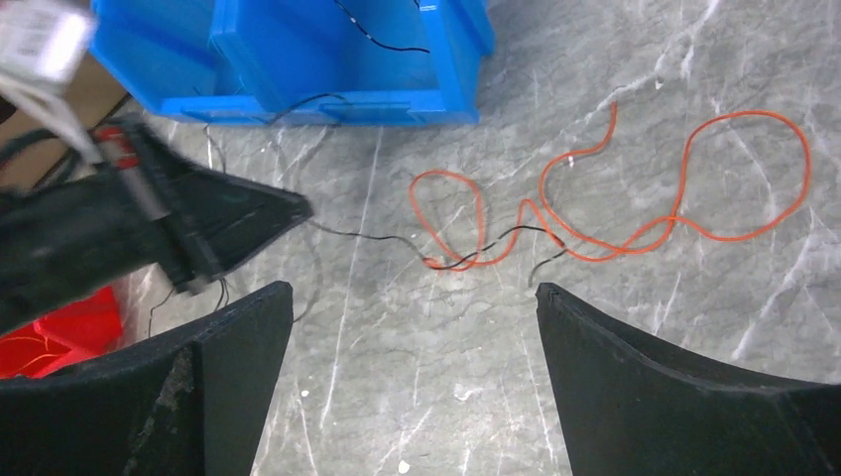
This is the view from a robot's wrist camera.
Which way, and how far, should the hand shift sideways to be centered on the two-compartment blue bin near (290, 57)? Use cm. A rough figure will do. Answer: left 10
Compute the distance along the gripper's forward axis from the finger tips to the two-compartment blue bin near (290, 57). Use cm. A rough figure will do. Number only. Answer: 23
